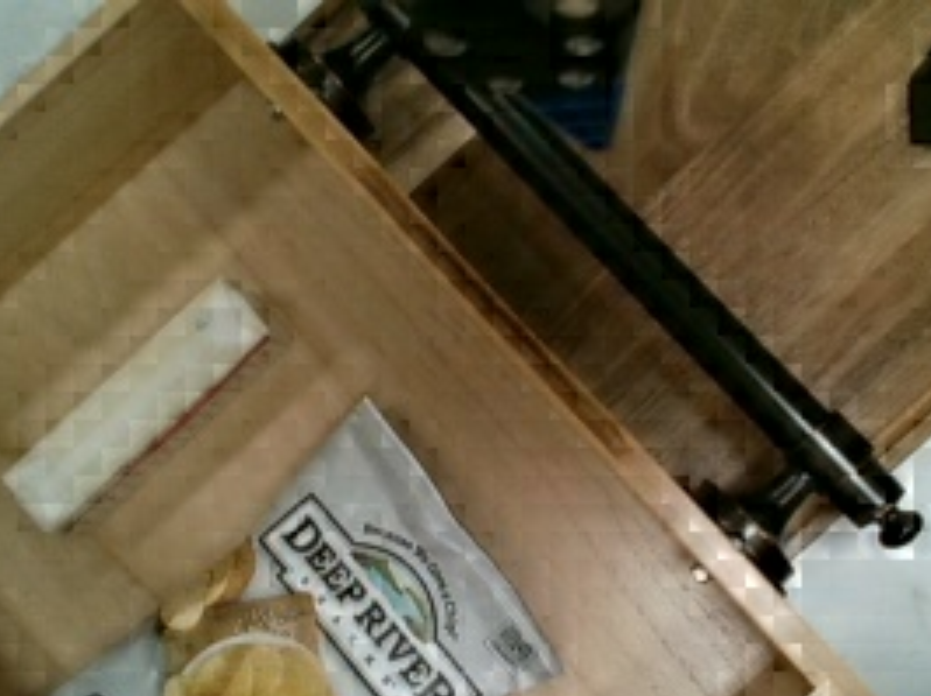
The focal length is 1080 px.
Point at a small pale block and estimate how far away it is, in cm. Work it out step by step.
Location: (134, 410)
Endpoints: (27, 508), (250, 301)
Apparent span = √((250 − 27)² + (508 − 301)²) = 304 px
True span ≈ 11.8 cm
Distance = focal length × true span / apparent span = 1080 × 11.8 / 304 = 41.9 cm
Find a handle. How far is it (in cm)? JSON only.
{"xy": [670, 292], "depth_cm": 38.3}
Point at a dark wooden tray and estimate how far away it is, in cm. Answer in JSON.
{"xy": [929, 264], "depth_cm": 44.4}
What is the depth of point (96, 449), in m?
0.418
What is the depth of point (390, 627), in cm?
40.0
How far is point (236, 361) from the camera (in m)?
0.417
